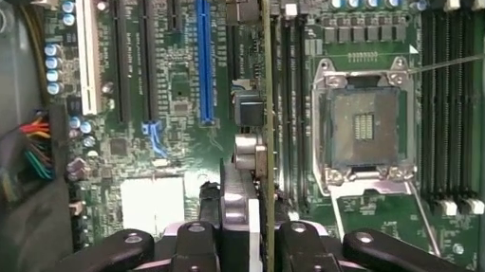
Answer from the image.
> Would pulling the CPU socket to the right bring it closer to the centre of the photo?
No
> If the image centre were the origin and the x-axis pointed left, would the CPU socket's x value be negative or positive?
Negative
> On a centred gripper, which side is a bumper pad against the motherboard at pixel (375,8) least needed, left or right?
Left
